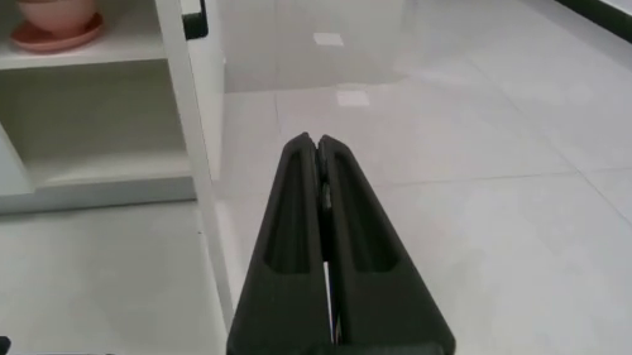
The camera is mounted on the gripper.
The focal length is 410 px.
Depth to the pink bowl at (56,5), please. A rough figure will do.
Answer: 2 feet.
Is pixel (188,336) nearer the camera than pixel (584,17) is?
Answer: Yes.
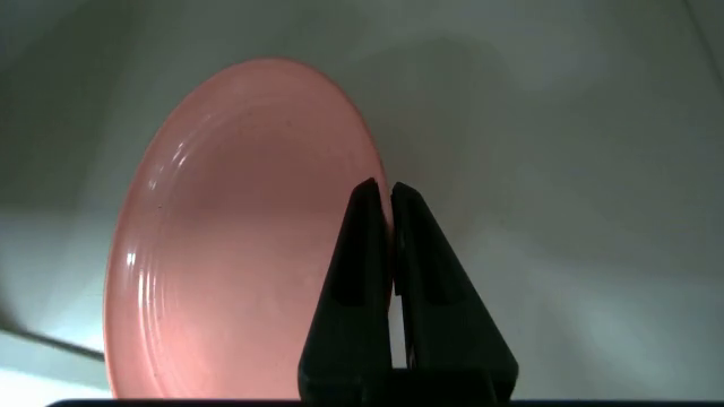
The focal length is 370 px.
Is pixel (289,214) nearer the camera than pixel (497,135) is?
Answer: Yes.
